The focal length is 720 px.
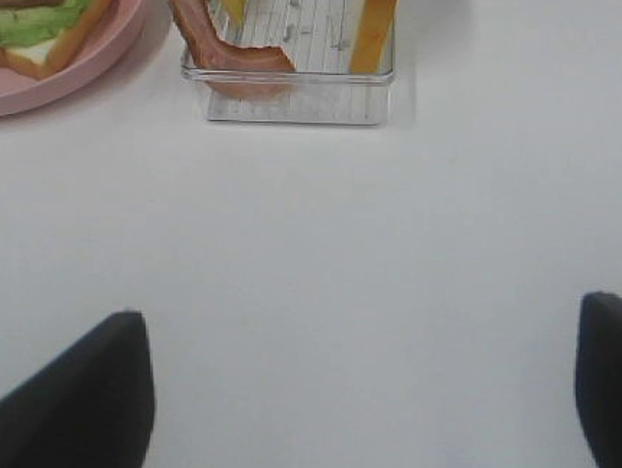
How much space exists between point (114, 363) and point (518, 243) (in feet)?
1.092

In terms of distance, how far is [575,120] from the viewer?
1.494 ft

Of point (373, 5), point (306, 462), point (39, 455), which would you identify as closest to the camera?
point (39, 455)

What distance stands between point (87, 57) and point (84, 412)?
416 millimetres

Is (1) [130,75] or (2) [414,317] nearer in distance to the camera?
(2) [414,317]

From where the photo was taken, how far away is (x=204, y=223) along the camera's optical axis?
42.7 cm

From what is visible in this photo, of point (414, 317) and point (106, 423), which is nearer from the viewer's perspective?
point (106, 423)

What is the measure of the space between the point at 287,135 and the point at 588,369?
1.192 feet

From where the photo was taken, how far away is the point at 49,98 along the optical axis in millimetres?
475

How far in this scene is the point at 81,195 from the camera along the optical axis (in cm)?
44.4

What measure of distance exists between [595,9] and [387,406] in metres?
0.344

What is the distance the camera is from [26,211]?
440 mm

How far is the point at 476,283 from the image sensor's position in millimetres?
392

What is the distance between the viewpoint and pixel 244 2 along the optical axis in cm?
54.1

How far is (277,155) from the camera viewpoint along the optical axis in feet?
1.489

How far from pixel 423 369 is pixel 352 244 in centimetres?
8.2

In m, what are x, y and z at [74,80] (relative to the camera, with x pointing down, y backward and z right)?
(-0.101, -0.475, -0.154)

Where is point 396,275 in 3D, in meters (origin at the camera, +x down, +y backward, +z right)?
(0.023, -0.399, 0.047)

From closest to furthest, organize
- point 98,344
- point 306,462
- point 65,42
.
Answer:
1. point 98,344
2. point 306,462
3. point 65,42

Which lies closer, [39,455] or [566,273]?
[39,455]

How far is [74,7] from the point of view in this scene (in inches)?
19.92

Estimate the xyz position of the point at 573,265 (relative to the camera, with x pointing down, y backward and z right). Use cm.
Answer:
(1.7, -39.5, 14.5)

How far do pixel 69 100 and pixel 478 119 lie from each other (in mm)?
273
